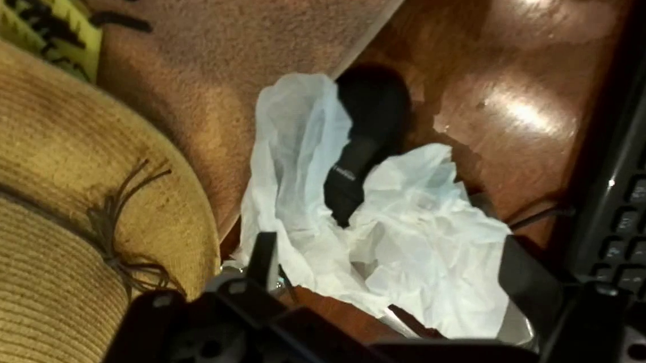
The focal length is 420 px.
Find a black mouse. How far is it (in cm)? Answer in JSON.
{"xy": [372, 87], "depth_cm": 21.6}
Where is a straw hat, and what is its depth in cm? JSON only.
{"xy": [47, 144], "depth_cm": 21.3}
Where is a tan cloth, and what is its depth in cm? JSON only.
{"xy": [188, 71], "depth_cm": 22.3}
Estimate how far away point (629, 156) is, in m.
0.210
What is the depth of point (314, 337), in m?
0.088
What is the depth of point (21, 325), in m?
0.190
